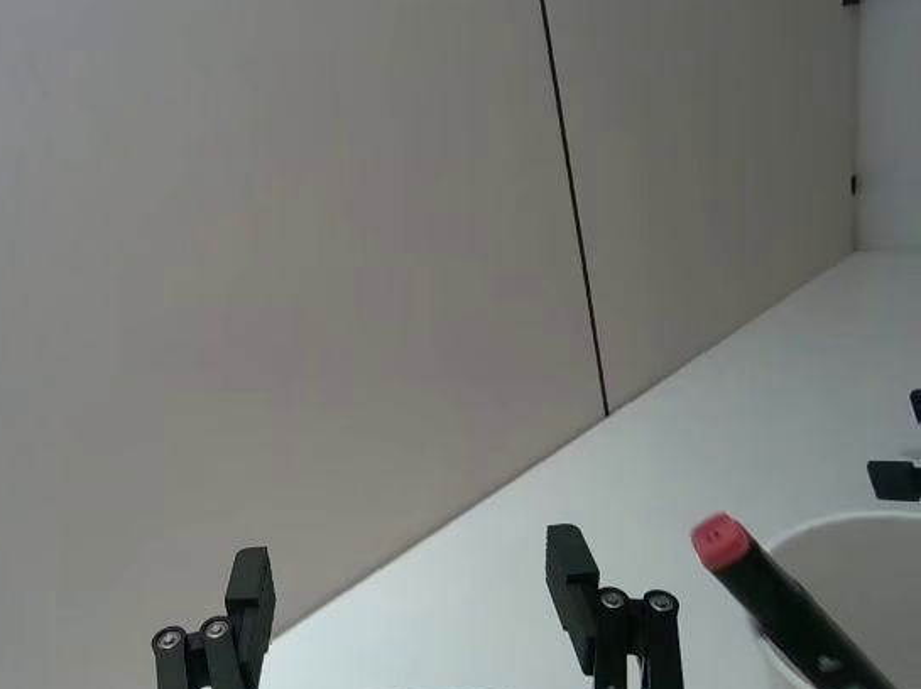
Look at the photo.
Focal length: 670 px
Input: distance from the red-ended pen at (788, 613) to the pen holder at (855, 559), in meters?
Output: 0.057 meters
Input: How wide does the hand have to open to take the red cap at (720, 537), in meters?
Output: 0.014 meters
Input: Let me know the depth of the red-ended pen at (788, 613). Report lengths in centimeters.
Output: 18.1 centimeters
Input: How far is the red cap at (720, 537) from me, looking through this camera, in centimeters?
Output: 17.6 centimeters
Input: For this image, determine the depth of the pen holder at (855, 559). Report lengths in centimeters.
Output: 21.7 centimeters
